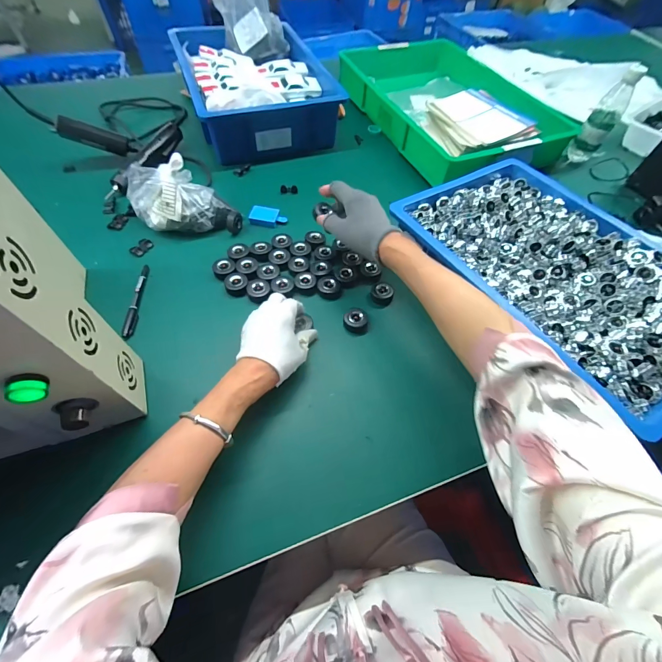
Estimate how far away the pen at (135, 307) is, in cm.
50.8
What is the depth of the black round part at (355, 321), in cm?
50.2
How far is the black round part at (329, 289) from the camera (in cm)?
54.0
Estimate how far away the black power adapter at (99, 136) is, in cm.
64.9
